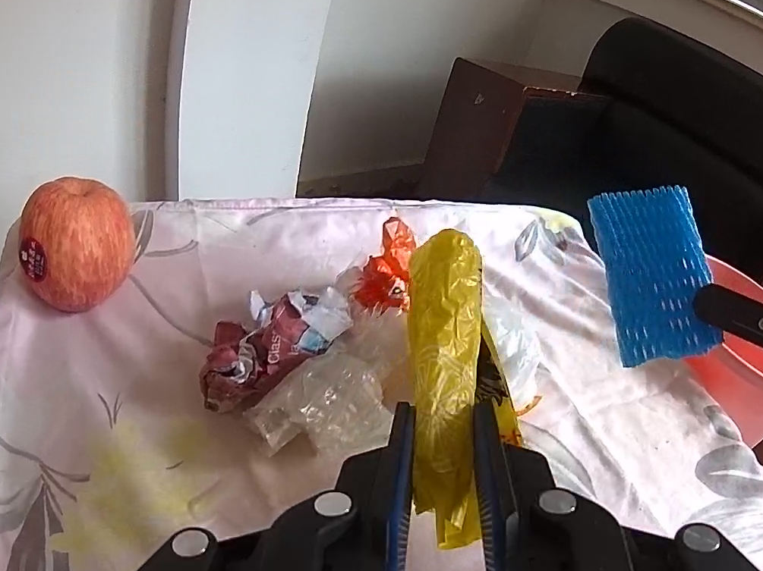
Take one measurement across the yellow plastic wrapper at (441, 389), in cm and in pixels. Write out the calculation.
Physical size ≈ 1.6 cm
Edges: (414, 389), (475, 389)
Size in the image = 475 − 414 = 61 px
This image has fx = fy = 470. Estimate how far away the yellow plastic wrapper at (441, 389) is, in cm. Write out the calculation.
Depth = focal length × physical size / size in the image = 470 × 1.6 / 61 = 12.3 cm
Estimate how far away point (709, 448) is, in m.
0.29
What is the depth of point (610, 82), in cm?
116.5
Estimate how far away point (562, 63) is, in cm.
150.0
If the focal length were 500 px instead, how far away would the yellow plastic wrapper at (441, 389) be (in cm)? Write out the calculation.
Depth = focal length × physical size / size in the image = 500 × 1.6 / 61 = 13.1 cm
